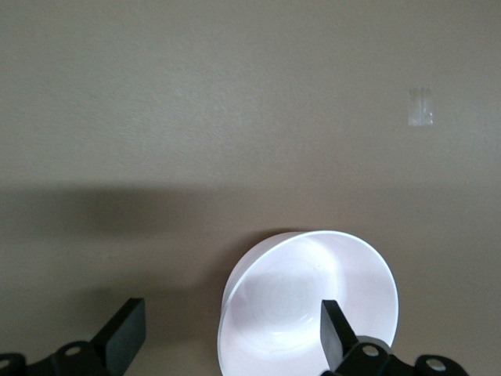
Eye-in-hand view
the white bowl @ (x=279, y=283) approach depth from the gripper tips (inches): 2.2
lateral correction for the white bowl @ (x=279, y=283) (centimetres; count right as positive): +2.9
